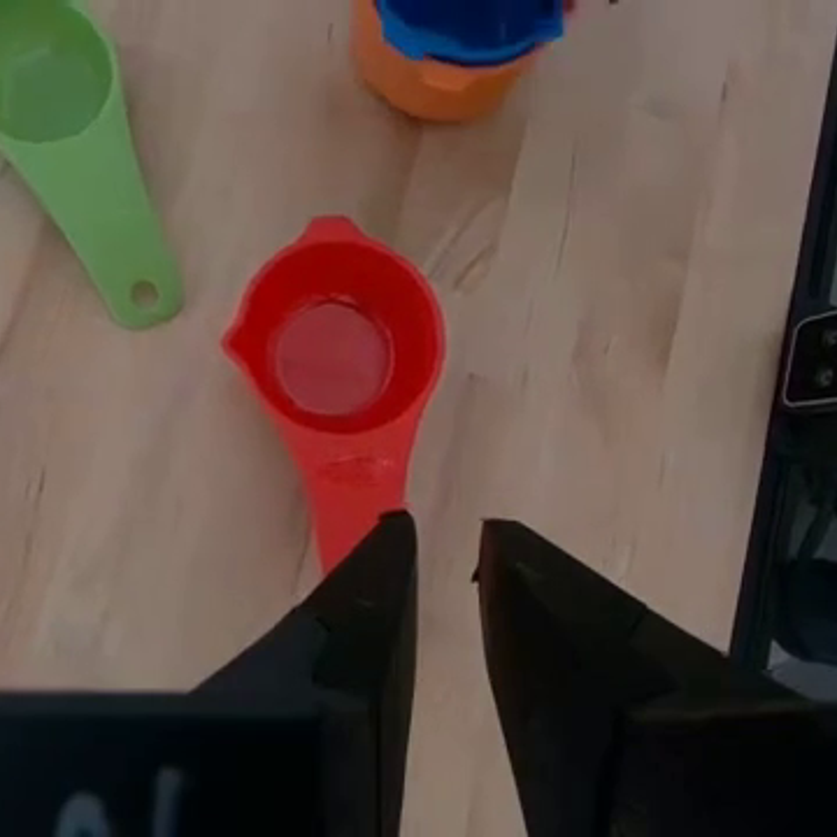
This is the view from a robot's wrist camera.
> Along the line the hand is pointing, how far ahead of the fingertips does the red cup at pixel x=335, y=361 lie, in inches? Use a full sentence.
Depth-wise, along the approach, the red cup at pixel x=335, y=361 lies in front of the fingers by 8.2 in.
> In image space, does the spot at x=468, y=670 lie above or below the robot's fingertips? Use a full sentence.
The spot at x=468, y=670 appears below the robot's fingertips in the picture.
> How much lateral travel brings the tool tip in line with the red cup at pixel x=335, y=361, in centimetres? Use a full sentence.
The side-to-side move that centers the gripper on the red cup at pixel x=335, y=361 is 3.4 cm to the left.
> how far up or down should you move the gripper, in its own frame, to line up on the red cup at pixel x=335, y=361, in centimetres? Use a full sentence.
The up/down offset of the red cup at pixel x=335, y=361 from the tool axis, in the gripper frame, is 2.6 cm down.
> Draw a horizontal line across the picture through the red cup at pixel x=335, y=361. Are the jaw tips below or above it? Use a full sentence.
In the picture, the jaw tips are below the red cup at pixel x=335, y=361.
